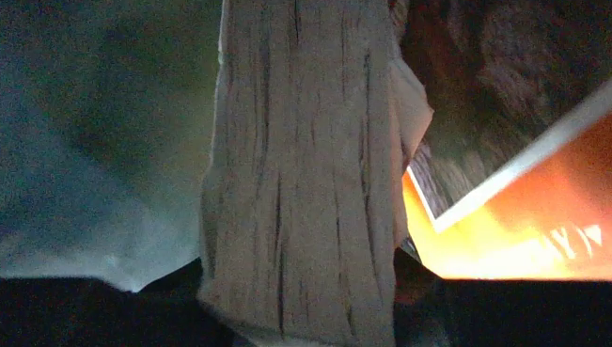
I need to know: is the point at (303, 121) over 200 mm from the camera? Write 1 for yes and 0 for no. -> 0
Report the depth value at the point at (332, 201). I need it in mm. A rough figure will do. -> 72 mm
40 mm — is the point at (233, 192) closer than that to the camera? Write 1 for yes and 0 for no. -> 0
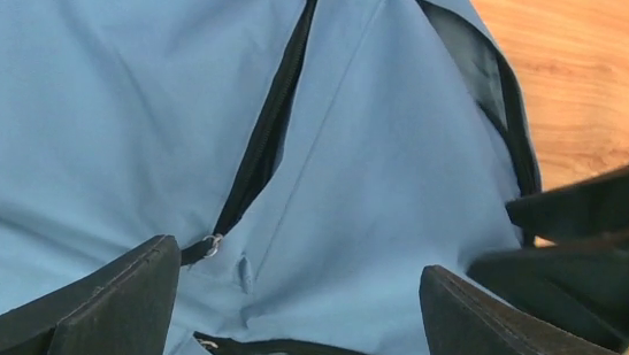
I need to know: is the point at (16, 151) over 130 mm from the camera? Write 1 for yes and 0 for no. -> 1
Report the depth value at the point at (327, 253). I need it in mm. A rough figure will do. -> 300 mm
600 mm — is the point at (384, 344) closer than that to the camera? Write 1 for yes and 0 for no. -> 1
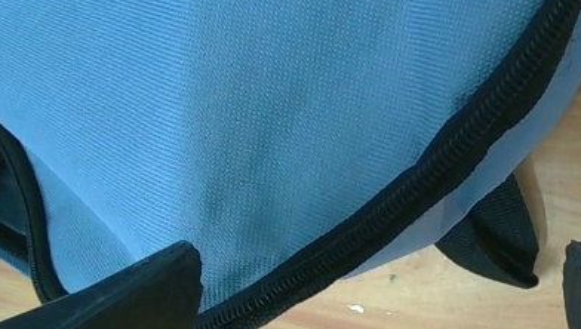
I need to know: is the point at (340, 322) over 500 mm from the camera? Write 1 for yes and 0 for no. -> 0
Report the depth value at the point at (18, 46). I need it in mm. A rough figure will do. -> 232 mm
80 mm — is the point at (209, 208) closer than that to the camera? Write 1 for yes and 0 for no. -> 0
